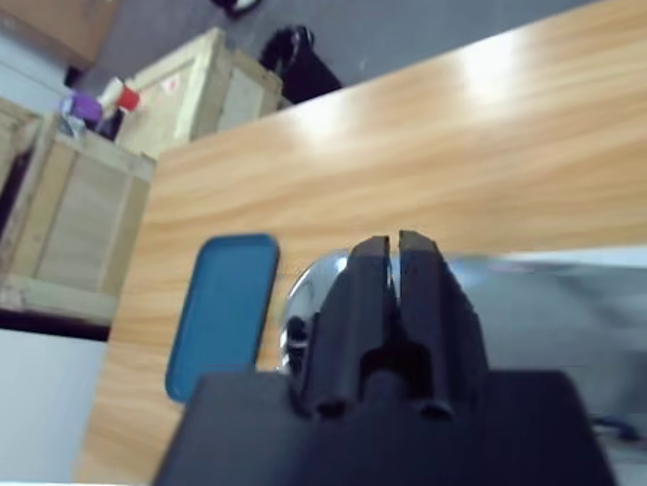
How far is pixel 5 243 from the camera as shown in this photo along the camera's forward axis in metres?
0.92

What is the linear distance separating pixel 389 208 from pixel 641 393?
1.257ft

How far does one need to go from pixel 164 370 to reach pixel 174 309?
92 millimetres

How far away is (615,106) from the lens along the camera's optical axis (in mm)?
357

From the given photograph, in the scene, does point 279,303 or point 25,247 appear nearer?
point 279,303

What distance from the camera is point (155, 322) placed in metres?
0.72

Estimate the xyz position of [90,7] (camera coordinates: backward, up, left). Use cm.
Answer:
(-400.3, 196.3, 193.1)

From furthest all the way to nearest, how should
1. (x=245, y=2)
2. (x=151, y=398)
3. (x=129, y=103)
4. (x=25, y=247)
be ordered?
(x=245, y=2), (x=129, y=103), (x=25, y=247), (x=151, y=398)

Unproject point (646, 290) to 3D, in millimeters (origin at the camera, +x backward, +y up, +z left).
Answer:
(-124, -15, -102)

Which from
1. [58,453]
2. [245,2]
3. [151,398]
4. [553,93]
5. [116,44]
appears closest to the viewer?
[553,93]

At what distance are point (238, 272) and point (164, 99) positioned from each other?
103.4 cm

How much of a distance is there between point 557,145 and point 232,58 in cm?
121.4

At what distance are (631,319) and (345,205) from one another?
1.381 ft

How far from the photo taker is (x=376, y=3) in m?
1.89

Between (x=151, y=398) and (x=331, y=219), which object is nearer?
(x=331, y=219)

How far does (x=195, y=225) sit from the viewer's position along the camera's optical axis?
0.74 m

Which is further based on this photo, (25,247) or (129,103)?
(129,103)

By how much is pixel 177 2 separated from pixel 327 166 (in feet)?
10.94

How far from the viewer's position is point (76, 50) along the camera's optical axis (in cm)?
392.1

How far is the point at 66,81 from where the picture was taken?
13.704 ft

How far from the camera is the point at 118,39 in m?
3.92

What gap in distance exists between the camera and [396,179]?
494mm

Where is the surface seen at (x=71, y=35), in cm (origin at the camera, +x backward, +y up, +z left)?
(-389.9, 168.3, 203.0)
